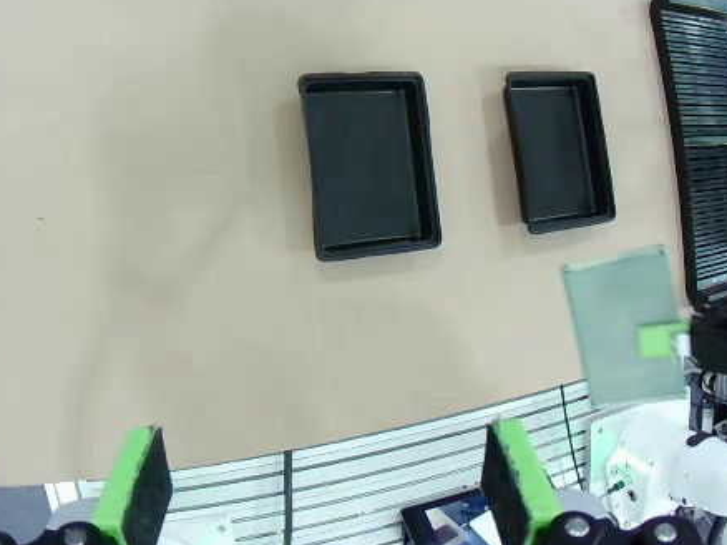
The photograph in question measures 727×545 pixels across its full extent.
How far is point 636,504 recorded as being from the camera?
89.3 cm

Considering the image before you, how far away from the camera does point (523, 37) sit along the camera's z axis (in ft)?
2.26

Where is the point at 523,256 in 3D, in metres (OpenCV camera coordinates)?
(0.193, -0.018, 0.704)

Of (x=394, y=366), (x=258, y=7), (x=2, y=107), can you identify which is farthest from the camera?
(x=394, y=366)

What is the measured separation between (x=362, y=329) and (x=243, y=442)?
0.18 metres

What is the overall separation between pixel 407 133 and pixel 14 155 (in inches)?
16.46

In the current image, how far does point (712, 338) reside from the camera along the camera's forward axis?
0.34 meters

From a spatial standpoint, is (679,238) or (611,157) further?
(679,238)

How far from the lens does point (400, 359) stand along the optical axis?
2.163 feet

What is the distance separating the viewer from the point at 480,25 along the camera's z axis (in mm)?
670

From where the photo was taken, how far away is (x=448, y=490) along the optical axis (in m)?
0.85

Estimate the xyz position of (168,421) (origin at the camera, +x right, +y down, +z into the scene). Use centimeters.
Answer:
(-19.9, 15.5, 58.2)

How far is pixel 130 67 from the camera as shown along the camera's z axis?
21.55 inches

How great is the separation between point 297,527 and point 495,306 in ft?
1.33

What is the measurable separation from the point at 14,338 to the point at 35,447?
0.12 m

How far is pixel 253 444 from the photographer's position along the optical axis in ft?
2.01

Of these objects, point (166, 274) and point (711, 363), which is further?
point (166, 274)
